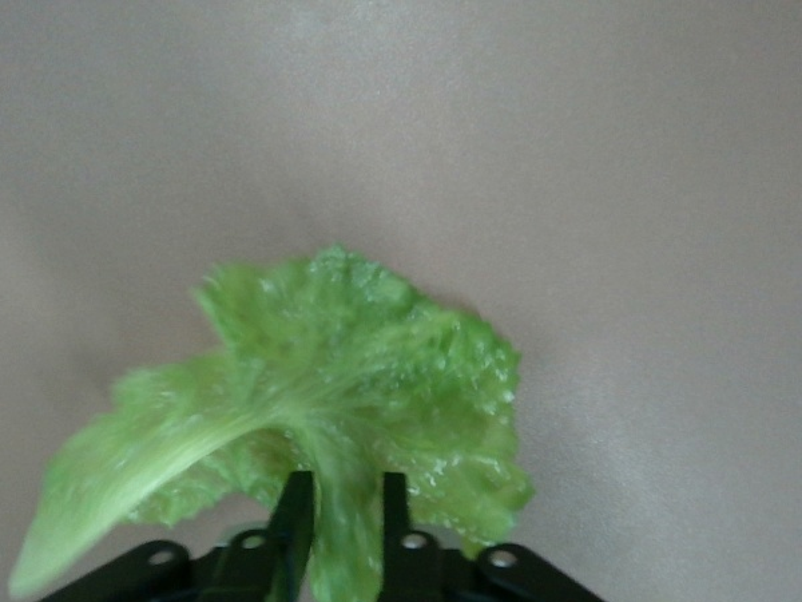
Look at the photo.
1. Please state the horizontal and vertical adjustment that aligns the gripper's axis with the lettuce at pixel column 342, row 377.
0.001 meters to the left, 0.045 meters up
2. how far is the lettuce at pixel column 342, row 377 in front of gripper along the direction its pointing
0.008 meters
